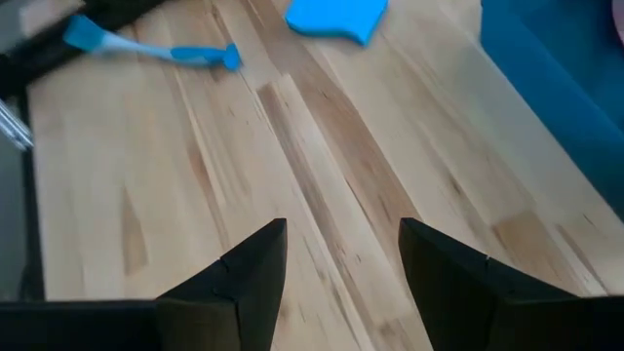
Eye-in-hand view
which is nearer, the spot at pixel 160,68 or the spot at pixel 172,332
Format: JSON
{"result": "spot at pixel 172,332"}
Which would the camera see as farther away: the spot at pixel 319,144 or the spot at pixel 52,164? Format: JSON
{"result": "spot at pixel 52,164"}
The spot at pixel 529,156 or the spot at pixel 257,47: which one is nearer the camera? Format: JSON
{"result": "spot at pixel 529,156"}
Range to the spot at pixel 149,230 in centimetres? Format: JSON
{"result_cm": 34.7}
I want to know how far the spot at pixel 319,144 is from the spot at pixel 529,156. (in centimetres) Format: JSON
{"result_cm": 19.3}
